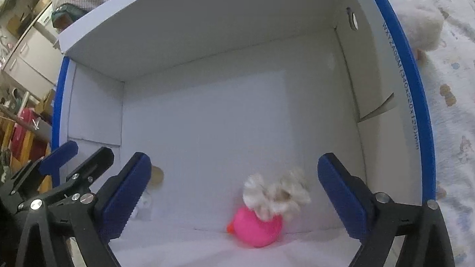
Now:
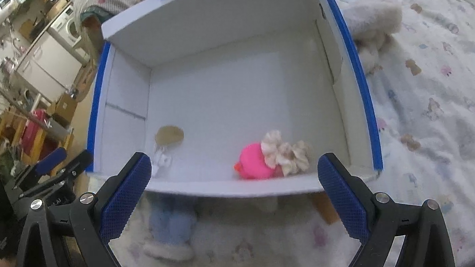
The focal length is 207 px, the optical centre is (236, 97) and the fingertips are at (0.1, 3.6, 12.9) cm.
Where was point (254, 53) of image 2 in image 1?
[252, 68]
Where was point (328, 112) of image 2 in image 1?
[350, 157]
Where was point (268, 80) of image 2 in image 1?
[270, 108]
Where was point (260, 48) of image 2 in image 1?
[260, 62]
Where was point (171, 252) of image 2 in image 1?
out of view
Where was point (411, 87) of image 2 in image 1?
[444, 121]
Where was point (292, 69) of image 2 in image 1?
[303, 95]
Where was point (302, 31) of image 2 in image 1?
[317, 42]
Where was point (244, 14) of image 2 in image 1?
[241, 14]
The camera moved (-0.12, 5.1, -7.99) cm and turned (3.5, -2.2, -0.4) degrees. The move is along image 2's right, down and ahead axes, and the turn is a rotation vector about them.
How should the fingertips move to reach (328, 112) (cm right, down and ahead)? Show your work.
In image 1: (350, 157)
Lens distortion: too large to triangulate
Estimated depth ≈ 24.3 cm
Right of the camera ≈ 11.7 cm
Down from the camera ≈ 2.0 cm
From the fingertips = (right, down, depth) - fingertips = (11.7, 2.0, 24.3) - (0.1, 3.6, 12.9) = (11.6, -1.6, 11.4) cm
Would closing now pinch that exact spot? no
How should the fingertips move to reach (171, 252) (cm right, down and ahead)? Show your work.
In image 1: out of view, so can't triangulate
Estimated depth ≈ 19.6 cm
Right of the camera ≈ -8.2 cm
Down from the camera ≈ 19.6 cm
From the fingertips = (right, down, depth) - fingertips = (-8.2, 19.6, 19.6) - (0.1, 3.6, 12.9) = (-8.3, 16.0, 6.7) cm
Would closing now pinch that exact spot? no
